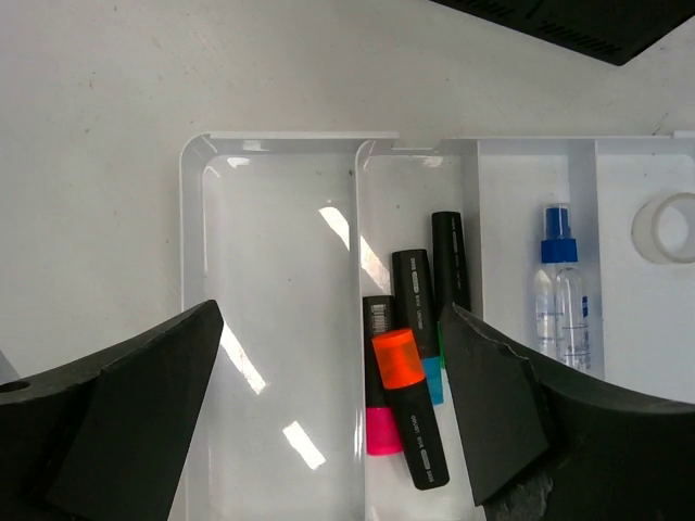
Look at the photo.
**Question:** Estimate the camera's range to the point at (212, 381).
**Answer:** 29.1 cm

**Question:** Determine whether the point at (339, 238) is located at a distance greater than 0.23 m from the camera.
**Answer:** Yes

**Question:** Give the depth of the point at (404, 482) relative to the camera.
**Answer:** 29.5 cm

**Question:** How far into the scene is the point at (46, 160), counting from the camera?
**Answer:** 29.2 cm

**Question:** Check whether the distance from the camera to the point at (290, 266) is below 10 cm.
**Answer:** No

